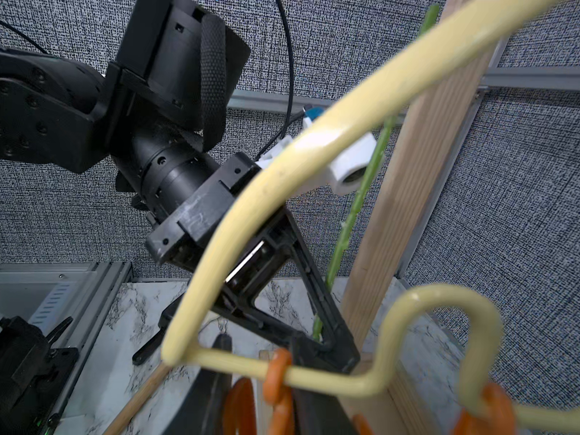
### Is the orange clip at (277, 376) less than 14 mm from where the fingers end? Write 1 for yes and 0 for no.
0

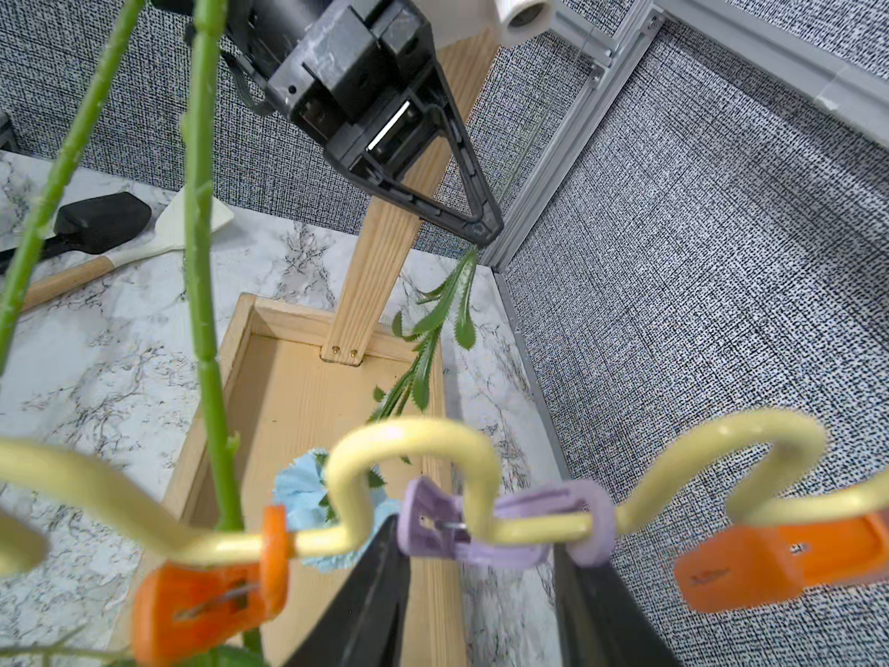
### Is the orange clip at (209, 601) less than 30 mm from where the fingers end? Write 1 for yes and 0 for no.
0

